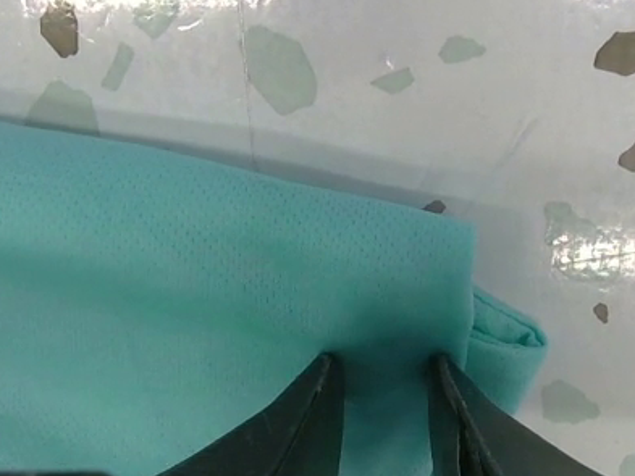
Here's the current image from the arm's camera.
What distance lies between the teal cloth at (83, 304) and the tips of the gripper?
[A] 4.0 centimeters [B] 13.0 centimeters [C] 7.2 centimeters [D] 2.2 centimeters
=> [C]
